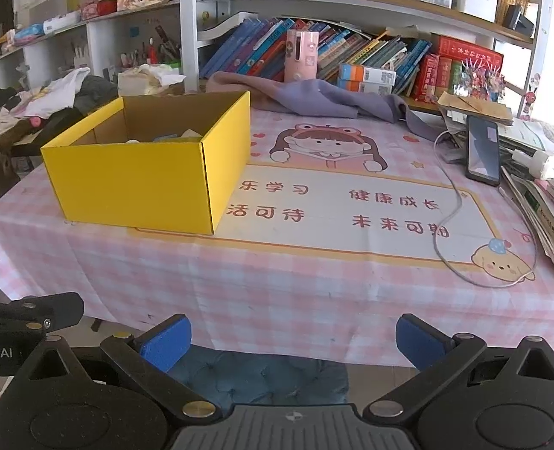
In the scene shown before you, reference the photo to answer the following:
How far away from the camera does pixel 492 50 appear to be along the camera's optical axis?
653 mm

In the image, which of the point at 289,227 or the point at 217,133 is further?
the point at 289,227

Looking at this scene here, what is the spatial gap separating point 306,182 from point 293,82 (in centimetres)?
36.0

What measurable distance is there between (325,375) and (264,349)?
1.822ft

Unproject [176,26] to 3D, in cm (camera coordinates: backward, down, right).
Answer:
(-93.7, -71.1, -36.2)

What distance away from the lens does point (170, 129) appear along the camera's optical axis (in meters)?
0.506

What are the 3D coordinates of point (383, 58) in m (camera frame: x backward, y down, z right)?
(-0.742, -0.453, 0.280)

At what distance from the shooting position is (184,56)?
753 mm

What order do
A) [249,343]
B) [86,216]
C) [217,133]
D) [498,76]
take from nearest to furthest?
[217,133] → [86,216] → [249,343] → [498,76]

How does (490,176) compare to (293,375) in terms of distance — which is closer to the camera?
(490,176)

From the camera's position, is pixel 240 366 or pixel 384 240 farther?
pixel 240 366

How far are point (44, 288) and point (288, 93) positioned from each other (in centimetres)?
65.9

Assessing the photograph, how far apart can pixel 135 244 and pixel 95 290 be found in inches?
6.28

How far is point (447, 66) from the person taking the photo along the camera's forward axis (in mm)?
742

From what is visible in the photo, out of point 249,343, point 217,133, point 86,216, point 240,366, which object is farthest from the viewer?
point 240,366

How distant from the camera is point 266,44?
2.557ft

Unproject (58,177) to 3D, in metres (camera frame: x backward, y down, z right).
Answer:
(-0.339, -0.065, -0.283)

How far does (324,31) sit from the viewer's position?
28.79 inches

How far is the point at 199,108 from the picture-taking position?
478 millimetres

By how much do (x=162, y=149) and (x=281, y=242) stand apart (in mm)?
165

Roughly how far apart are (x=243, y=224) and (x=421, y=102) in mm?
682

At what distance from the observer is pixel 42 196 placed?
1.458ft

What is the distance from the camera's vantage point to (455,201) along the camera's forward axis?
1.458 feet
